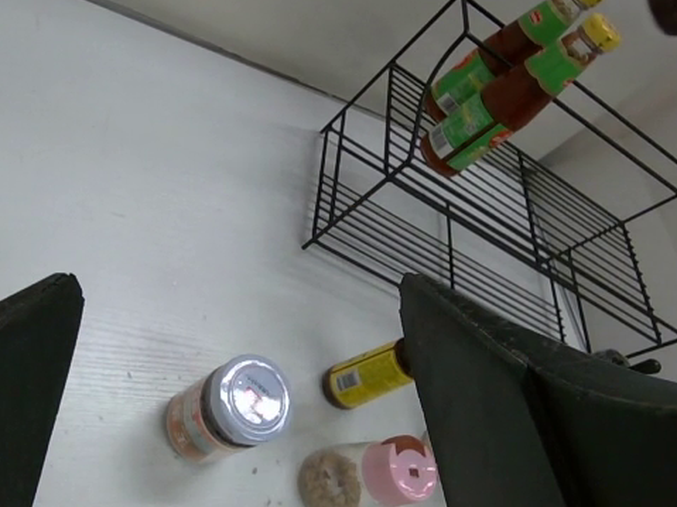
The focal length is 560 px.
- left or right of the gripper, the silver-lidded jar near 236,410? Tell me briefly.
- With the gripper as reference, the silver-lidded jar near 236,410 sits to the left.
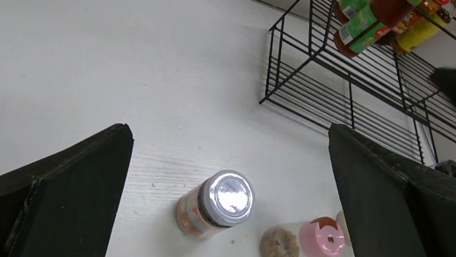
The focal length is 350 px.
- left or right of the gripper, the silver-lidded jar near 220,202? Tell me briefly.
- With the gripper as reference, the silver-lidded jar near 220,202 sits to the left.
